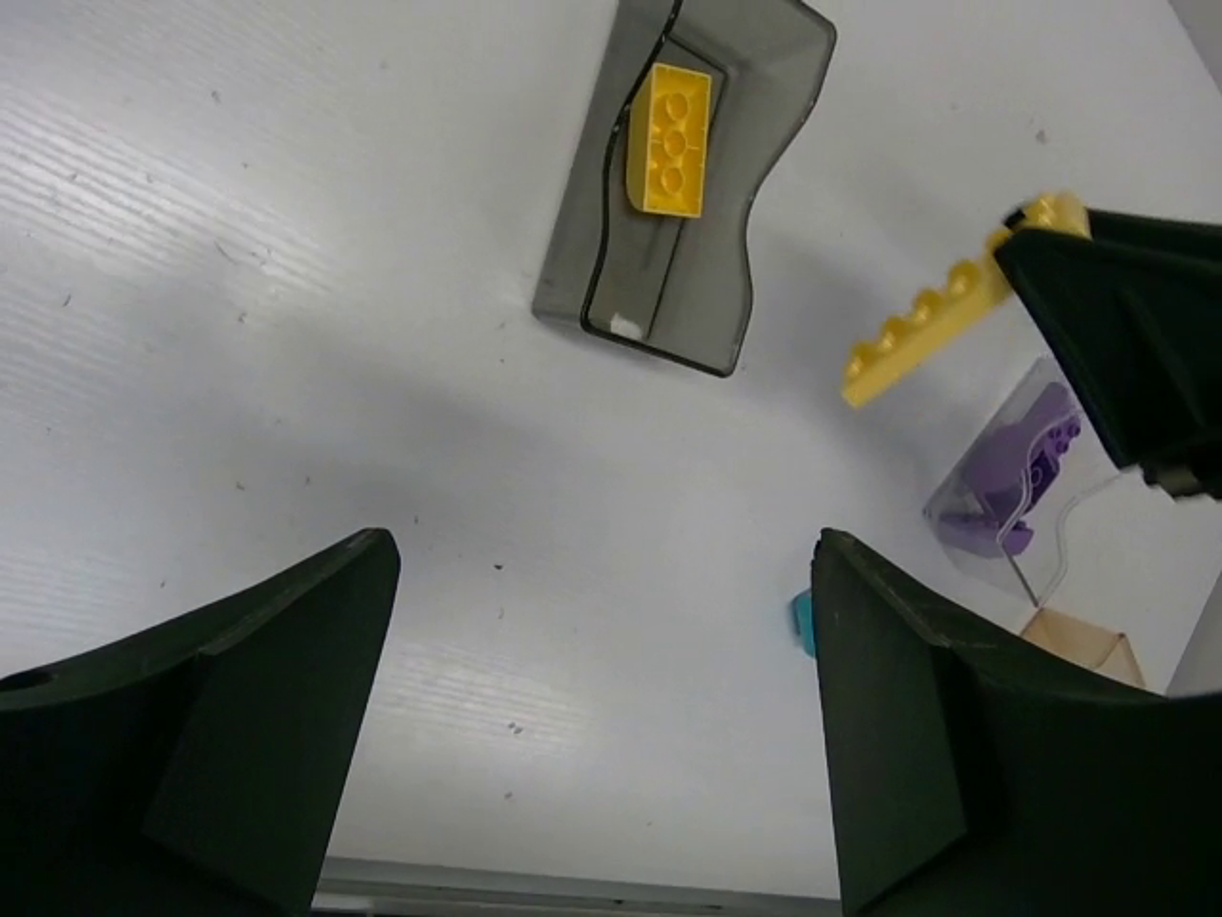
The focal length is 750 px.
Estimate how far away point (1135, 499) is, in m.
0.65
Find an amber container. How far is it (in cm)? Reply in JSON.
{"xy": [1083, 648], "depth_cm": 57.6}
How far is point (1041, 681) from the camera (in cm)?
7.7
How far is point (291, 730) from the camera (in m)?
0.10
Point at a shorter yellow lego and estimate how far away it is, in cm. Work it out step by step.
Position in the image: (674, 138)
Opposite edges: (660, 214), (674, 66)
Size in pixels = √((674 − 660)² + (214 − 66)²) = 149 px
Real size ≈ 6.5 cm
Distance from the camera = focal length × real size / size in pixels = 750 × 6.5 / 149 = 32.7 cm
